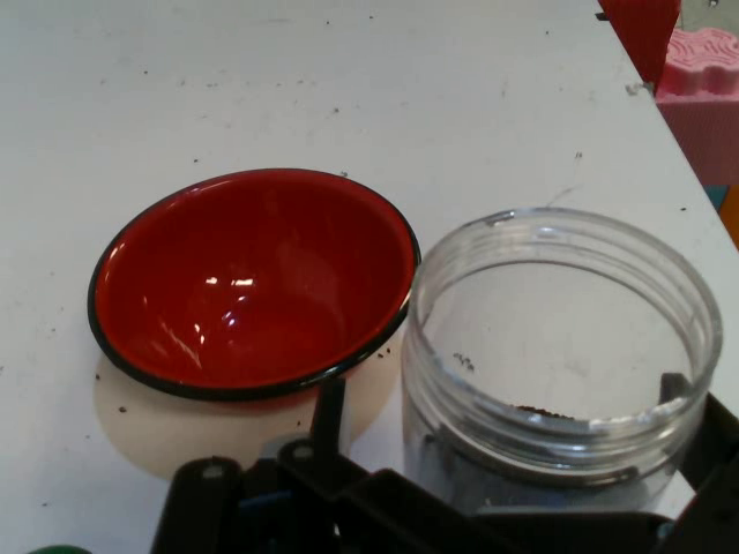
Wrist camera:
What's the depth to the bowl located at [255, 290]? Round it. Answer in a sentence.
Relative to the camera, the bowl located at [255, 290] sits at a depth of 0.39 metres.
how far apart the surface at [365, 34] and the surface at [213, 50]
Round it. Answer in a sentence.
A straight line from the surface at [365, 34] to the surface at [213, 50] would be 0.13 metres long.
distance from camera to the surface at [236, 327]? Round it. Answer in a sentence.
The z-distance from the camera to the surface at [236, 327] is 0.38 metres.
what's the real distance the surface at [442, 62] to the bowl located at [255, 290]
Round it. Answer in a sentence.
Taking depth into account, the surface at [442, 62] and the bowl located at [255, 290] are 0.29 metres apart.
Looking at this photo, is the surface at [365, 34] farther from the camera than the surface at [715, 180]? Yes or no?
No
